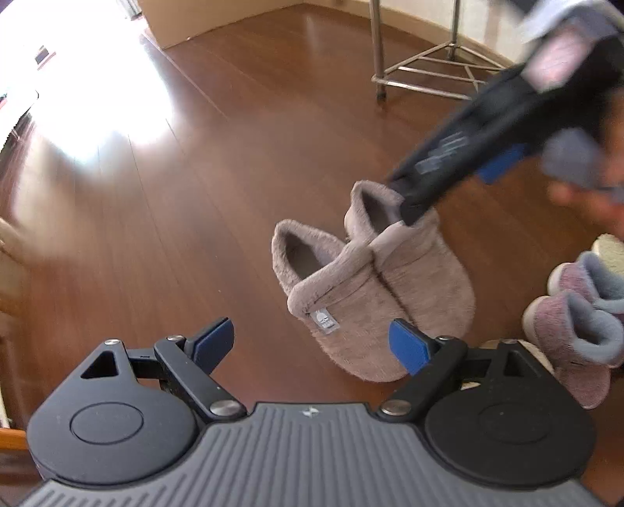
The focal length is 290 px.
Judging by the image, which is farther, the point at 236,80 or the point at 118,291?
the point at 236,80

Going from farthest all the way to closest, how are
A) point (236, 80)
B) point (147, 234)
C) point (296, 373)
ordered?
1. point (236, 80)
2. point (147, 234)
3. point (296, 373)

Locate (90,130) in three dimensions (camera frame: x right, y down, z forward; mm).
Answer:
(-924, -518, 852)

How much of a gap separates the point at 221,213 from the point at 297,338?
27.7cm

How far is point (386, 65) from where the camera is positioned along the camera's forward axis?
672 mm

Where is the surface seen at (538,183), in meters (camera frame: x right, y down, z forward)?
(0.474, -0.148, 0.447)

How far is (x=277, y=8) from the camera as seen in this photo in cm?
105.8

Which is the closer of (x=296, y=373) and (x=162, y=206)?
(x=296, y=373)

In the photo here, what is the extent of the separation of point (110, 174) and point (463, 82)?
1.029 m

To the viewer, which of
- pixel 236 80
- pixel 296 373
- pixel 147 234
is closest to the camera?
pixel 296 373

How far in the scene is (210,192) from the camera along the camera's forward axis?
1.828 feet

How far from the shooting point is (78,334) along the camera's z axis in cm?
47.0

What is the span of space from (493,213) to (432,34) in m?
0.688

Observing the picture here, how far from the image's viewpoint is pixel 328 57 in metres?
0.732

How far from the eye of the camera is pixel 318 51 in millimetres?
758

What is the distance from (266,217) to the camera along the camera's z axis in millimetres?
510

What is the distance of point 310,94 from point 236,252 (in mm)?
451

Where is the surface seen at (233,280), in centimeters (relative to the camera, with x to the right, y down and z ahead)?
(-12.9, 4.4, 46.5)

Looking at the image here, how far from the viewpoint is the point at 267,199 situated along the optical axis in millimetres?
524

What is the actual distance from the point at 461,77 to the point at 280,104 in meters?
0.496

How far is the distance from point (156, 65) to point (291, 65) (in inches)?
30.22

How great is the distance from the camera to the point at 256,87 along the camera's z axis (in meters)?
0.707
